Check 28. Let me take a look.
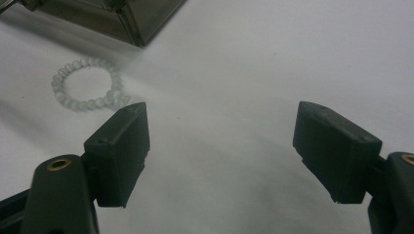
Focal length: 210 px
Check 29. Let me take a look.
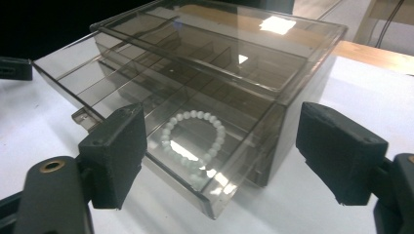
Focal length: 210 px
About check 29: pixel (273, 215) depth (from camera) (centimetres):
18
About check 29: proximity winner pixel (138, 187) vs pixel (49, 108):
pixel (138, 187)
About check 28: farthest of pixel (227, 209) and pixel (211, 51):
pixel (211, 51)
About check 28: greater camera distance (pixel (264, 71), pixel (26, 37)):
pixel (26, 37)
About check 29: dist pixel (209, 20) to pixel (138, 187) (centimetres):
20
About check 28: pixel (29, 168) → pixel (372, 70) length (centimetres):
23
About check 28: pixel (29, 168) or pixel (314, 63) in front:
pixel (29, 168)
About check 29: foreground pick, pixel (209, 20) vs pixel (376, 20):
pixel (209, 20)
